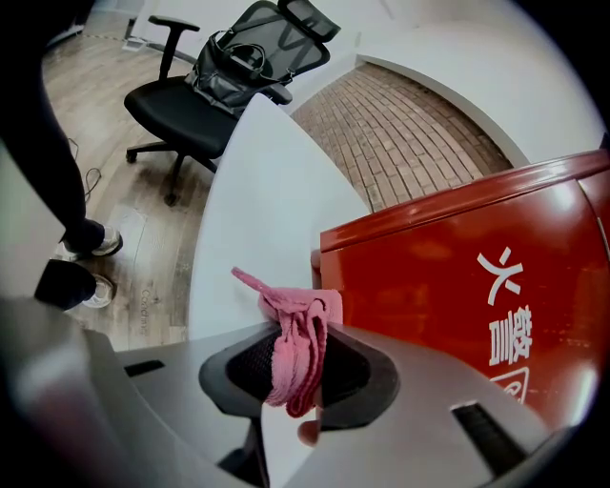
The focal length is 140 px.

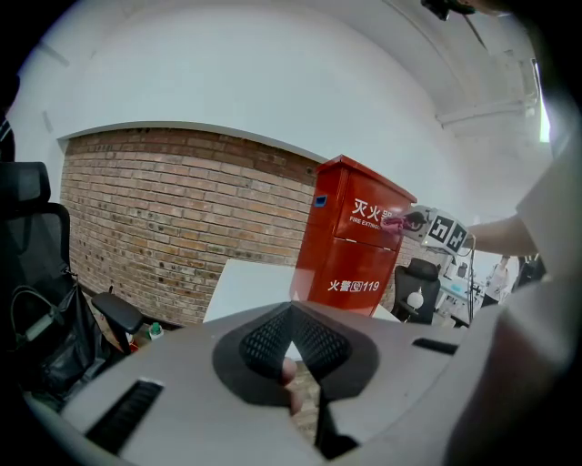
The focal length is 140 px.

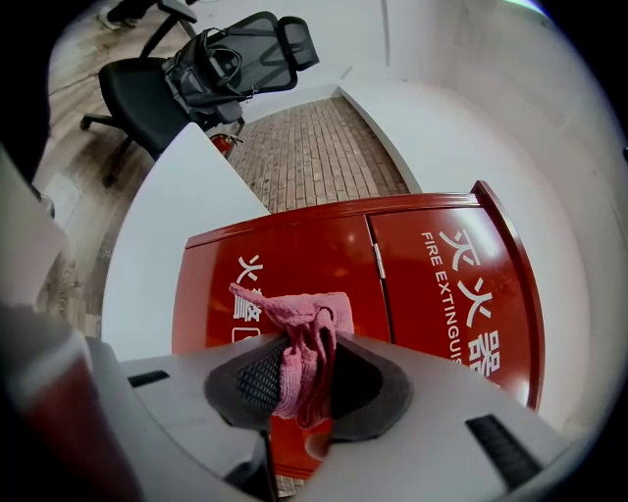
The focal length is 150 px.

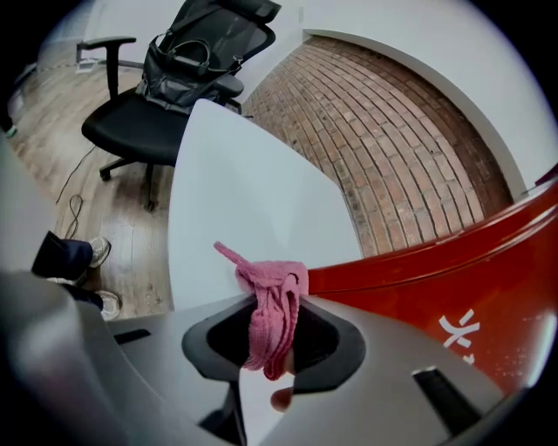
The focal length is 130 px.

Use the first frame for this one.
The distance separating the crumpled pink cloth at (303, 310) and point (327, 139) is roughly 126 centimetres.
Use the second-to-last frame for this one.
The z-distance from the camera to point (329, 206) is 18 centimetres.
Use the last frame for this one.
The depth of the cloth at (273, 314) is 8 centimetres.
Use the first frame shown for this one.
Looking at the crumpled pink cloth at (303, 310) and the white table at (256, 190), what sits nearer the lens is the crumpled pink cloth.
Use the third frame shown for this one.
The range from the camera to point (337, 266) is 15 centimetres.
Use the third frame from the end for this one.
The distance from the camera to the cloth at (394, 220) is 34 centimetres.
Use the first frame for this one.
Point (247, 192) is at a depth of 12 centimetres.
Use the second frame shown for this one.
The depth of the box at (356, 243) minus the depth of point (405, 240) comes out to -81 centimetres.
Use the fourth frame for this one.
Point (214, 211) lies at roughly 12 centimetres from the camera.
